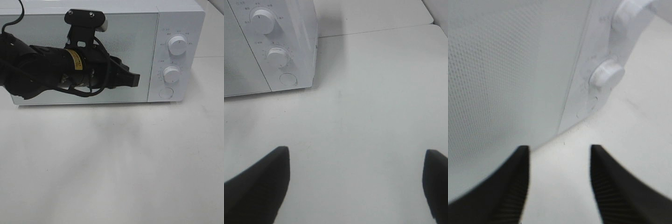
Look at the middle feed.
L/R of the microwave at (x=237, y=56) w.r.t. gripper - left
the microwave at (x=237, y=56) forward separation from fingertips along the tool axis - 357 millimetres
